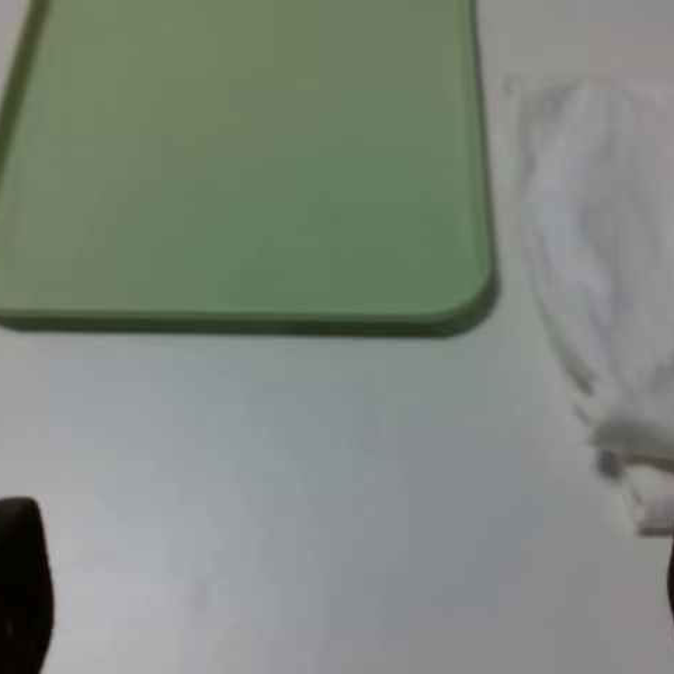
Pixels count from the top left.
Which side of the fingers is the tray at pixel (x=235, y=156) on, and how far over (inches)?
To be in line with the tray at pixel (x=235, y=156), the fingertips should slide 2.0 inches left.
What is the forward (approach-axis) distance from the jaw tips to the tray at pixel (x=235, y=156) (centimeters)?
Counting only the direction the gripper points, the tray at pixel (x=235, y=156) is ahead of the jaw tips by 33.9 centimeters.
